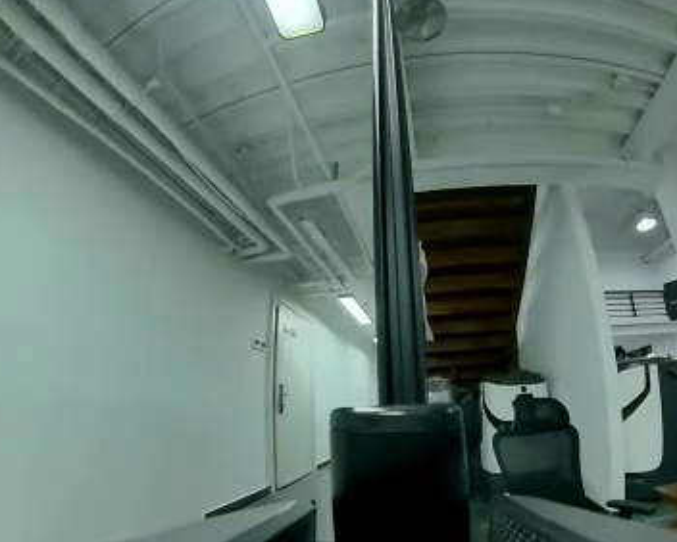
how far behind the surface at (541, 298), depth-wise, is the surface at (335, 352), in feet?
5.8 feet
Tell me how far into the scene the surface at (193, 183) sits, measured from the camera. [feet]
5.9 feet
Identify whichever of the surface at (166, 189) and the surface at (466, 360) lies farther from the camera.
the surface at (466, 360)
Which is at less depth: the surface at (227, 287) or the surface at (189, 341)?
the surface at (189, 341)
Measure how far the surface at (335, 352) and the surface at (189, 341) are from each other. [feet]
7.4 feet
